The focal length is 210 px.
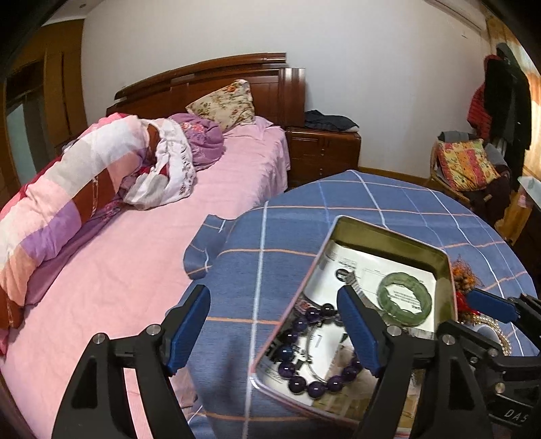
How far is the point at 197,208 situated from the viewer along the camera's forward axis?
59.5 cm

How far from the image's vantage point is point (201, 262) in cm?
39.3

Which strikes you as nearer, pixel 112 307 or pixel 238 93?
pixel 112 307

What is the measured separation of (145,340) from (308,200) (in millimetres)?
294

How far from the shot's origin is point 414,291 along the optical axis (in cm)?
19.0

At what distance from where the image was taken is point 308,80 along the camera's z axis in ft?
4.363

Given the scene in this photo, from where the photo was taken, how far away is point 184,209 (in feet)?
1.934

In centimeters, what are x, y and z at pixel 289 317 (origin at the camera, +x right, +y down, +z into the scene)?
(1.4, 7.1, 16.5)

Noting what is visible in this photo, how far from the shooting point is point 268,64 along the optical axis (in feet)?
3.926

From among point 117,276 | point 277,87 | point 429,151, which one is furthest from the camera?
point 429,151

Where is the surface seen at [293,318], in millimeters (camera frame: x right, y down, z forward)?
(18, 72, 167)

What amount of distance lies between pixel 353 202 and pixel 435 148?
124.2 cm

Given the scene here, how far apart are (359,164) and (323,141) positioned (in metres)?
0.631

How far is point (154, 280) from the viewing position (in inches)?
15.10

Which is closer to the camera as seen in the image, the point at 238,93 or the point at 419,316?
the point at 419,316

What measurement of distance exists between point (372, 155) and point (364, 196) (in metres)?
1.671

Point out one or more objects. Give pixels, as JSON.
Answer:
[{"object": "purple bracelet", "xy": [301, 382]}, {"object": "bangle", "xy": [392, 280]}]

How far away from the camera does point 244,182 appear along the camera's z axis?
722mm
